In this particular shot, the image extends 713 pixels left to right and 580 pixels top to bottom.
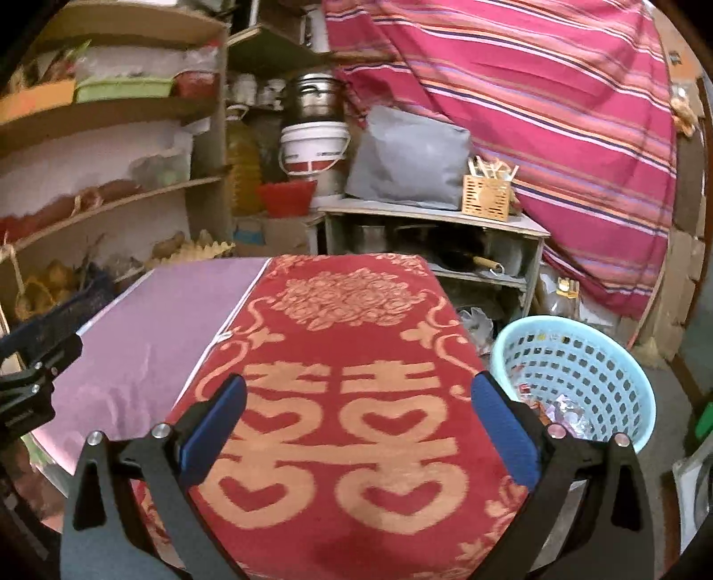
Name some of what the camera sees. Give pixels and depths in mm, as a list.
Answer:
- striped red curtain (535, 112): 784 mm
- oil bottle (564, 290): 886 mm
- light blue plastic basket (575, 370): 322 mm

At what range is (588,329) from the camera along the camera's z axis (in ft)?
1.00

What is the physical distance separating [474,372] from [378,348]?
0.392ft

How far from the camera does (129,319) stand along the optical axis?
1.245 feet

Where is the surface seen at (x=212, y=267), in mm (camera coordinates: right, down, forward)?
(-342, -58, 581)

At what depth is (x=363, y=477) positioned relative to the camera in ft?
0.59

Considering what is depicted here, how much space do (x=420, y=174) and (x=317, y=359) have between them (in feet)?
2.49

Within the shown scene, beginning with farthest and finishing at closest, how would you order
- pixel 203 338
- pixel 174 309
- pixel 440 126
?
1. pixel 440 126
2. pixel 174 309
3. pixel 203 338

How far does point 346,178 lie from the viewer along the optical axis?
112.3 centimetres

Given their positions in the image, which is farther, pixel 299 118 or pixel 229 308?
pixel 299 118

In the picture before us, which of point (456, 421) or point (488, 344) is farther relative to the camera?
point (488, 344)

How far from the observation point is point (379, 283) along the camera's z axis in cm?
49.1

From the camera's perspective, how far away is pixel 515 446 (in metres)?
0.07

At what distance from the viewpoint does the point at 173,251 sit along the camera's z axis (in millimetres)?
852

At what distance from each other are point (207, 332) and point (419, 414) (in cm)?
31.0

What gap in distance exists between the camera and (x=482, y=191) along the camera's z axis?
2.448 ft

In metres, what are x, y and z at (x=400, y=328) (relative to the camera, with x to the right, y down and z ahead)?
(0.056, 0.049, 0.363)

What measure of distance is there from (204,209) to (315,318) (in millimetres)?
845
